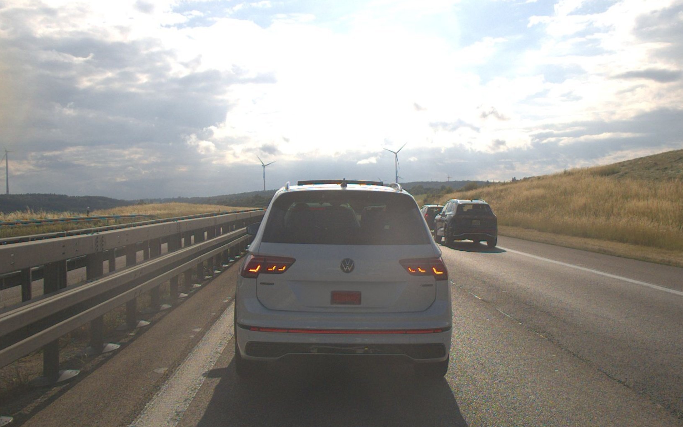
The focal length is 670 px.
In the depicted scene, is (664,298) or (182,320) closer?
(182,320)

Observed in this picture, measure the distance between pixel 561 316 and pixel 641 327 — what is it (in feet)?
3.38

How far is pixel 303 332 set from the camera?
497 cm

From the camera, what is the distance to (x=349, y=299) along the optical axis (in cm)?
520

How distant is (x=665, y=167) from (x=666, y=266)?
58.0 meters

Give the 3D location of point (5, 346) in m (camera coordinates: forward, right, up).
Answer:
(4.37, -2.20, -0.83)

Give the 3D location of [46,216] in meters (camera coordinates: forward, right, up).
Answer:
(39.31, -17.39, -0.17)

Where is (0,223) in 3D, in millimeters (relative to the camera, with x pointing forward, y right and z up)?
(34582, -17700, -482)

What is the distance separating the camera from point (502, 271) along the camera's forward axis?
49.7 feet

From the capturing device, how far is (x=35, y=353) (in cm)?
474

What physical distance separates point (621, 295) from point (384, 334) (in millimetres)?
7787

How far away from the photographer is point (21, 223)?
3610 centimetres

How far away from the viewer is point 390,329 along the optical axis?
5022 mm

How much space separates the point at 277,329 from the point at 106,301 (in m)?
2.24

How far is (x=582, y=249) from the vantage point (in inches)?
956

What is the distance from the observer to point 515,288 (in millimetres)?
12241

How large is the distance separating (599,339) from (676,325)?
1814 mm

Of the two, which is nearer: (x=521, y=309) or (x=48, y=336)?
(x=48, y=336)

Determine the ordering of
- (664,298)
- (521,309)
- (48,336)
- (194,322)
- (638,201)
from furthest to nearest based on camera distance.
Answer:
(638,201)
(664,298)
(521,309)
(194,322)
(48,336)

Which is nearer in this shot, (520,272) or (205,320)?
(205,320)

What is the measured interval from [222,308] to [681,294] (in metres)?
7.95

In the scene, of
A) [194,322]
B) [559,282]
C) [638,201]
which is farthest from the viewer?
[638,201]

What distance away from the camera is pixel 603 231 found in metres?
30.6
